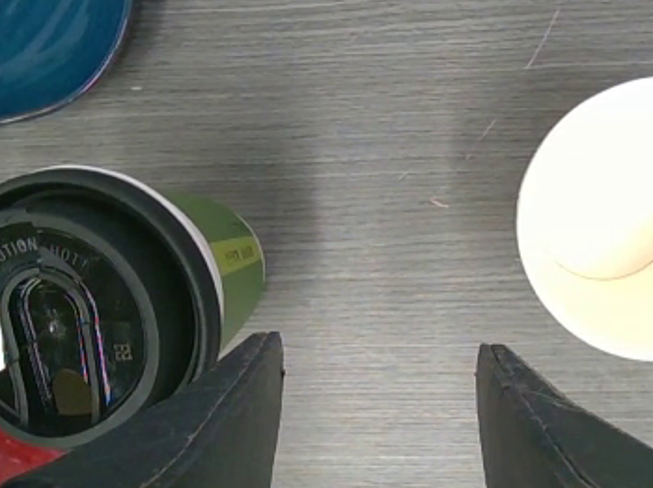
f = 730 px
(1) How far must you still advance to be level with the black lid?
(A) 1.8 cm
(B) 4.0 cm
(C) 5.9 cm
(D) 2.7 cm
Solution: (B) 4.0 cm
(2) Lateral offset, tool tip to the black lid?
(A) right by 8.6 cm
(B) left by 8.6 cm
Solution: (B) left by 8.6 cm
